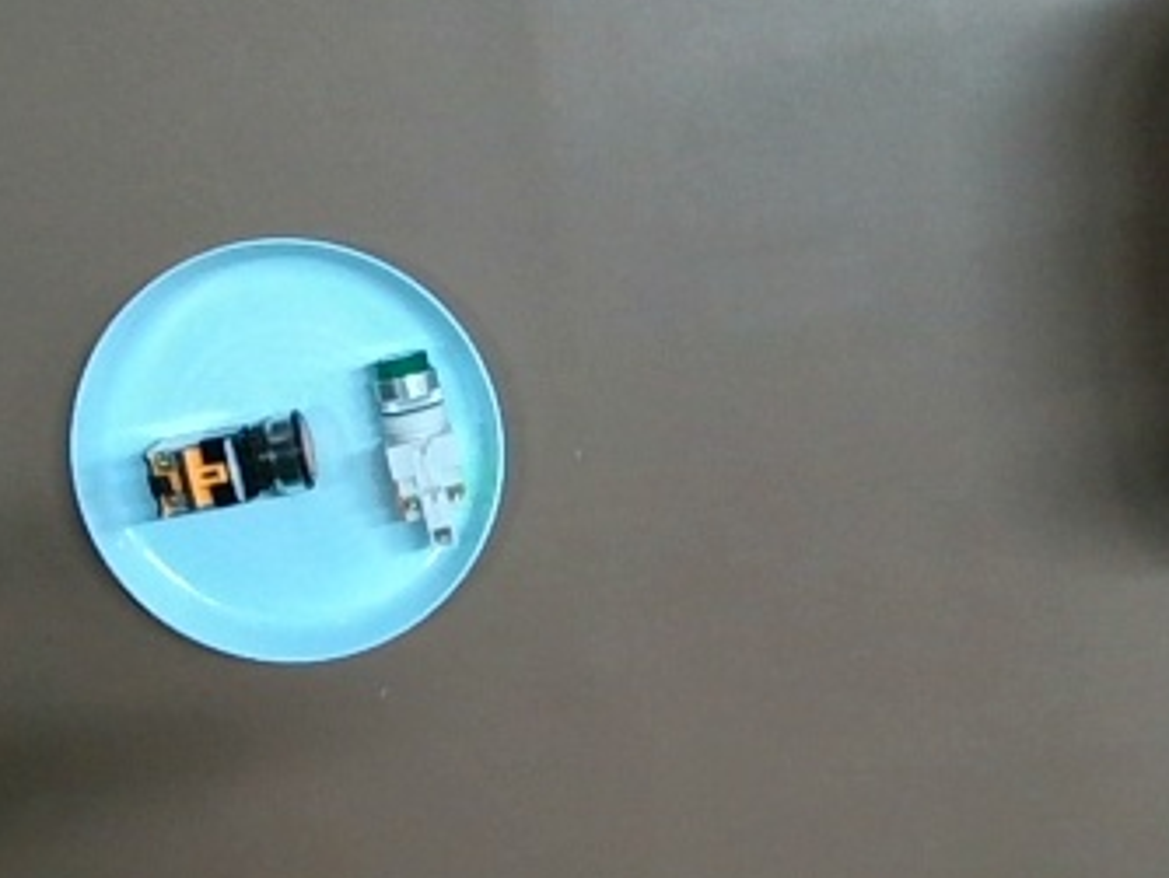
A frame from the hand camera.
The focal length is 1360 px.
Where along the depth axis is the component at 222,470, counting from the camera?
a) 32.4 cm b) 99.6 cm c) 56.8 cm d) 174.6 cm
c
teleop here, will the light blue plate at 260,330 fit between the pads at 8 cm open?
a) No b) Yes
a
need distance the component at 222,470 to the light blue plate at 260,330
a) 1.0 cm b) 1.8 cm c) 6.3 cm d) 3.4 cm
c
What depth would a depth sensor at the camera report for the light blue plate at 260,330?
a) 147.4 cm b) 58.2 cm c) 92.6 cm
b
